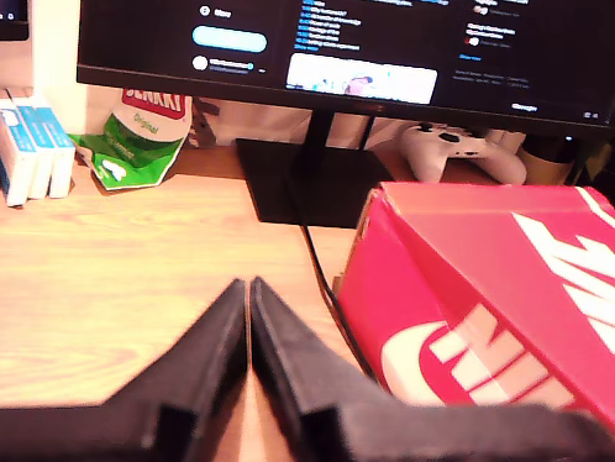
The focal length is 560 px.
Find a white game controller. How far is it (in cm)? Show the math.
Position in the image: (426, 143)
Edge pixels: (401, 151), (513, 154)
Apparent span = √((513 − 401)² + (154 − 151)²) = 112 px
Actual span ≈ 14.5 cm
Depth = focal length × actual span / apparent span = 560 × 14.5 / 112 = 72.5 cm
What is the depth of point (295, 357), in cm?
9.2
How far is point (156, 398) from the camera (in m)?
0.08
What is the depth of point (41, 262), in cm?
42.7
